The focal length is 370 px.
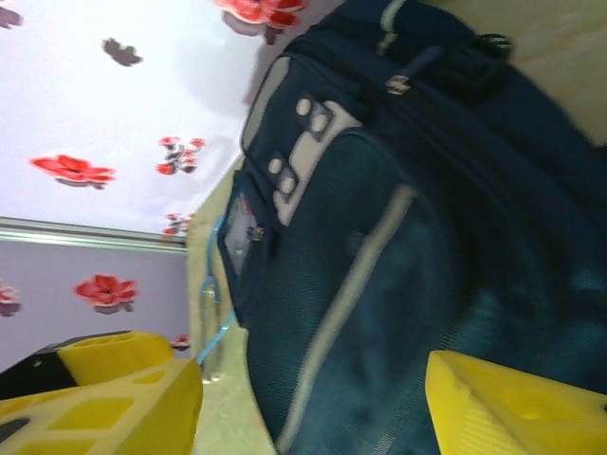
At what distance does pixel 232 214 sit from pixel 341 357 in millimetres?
265

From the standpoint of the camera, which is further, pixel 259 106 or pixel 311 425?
pixel 259 106

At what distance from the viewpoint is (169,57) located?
1.496 ft

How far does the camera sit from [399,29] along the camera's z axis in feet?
0.915

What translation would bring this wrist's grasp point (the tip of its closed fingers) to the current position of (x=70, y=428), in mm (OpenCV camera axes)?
(-44, 0, -27)

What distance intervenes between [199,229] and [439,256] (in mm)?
648

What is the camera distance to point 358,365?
0.692 ft

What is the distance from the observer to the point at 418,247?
0.189 metres

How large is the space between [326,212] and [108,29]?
13.94 inches

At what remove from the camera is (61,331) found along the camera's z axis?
69.1cm

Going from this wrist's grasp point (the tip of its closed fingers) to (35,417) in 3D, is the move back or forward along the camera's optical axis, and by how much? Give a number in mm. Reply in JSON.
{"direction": "back", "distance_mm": 28}

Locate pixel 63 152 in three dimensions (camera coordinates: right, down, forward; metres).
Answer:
(-0.379, -0.119, 0.570)

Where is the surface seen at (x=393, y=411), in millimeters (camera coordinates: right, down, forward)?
(47, 98, 196)

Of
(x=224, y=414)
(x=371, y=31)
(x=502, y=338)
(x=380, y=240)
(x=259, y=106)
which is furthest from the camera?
(x=224, y=414)

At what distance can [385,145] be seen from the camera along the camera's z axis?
8.30 inches

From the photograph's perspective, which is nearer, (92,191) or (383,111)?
(383,111)

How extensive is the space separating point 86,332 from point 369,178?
71.7 cm

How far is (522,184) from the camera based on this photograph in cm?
18.7

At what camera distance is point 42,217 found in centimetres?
71.9

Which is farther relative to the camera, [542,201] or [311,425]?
[311,425]

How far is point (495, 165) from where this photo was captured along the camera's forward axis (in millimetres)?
198

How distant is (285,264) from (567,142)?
20.2 centimetres

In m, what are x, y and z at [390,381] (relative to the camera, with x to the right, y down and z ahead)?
(0.045, 0.082, 0.197)

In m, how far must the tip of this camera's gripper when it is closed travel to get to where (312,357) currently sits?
0.158

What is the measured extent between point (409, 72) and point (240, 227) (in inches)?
9.52

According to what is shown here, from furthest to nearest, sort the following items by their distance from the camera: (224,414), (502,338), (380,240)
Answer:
(224,414), (380,240), (502,338)

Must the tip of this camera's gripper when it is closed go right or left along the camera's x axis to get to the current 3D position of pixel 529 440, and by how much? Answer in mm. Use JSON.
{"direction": "right", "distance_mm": 32}
